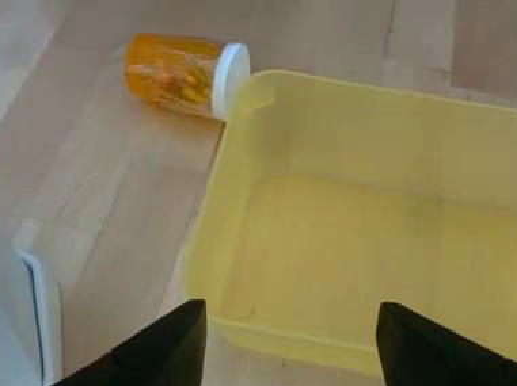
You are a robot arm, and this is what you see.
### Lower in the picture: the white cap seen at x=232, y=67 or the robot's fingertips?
The robot's fingertips are lower in the picture.

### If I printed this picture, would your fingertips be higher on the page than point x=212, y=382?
Yes.

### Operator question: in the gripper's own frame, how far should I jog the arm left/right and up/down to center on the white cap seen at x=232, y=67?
The alignment correction needed for the white cap seen at x=232, y=67 in the end effector's frame is 2.3 cm to the left and 6.8 cm up.

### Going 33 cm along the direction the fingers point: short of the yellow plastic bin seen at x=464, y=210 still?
no

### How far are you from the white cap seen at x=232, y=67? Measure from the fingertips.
The fingertips are 18.9 cm from the white cap seen at x=232, y=67.

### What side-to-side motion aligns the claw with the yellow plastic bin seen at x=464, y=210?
Around 11.3 cm to the right.

